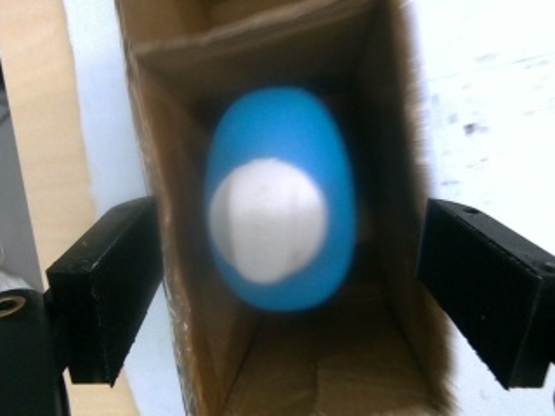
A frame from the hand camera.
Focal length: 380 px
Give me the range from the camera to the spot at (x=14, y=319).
Approximately 61 millimetres.

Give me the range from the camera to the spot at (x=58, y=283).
Approximately 68 millimetres.

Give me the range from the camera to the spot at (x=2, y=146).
Approximately 1054 millimetres.

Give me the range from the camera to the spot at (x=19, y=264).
Approximately 1062 millimetres.

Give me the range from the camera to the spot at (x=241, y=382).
Approximately 175 millimetres.

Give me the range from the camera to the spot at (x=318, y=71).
Approximately 202 millimetres.

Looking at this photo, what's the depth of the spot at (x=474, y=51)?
Approximately 276 millimetres.

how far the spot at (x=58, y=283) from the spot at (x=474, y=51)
Approximately 303 millimetres.

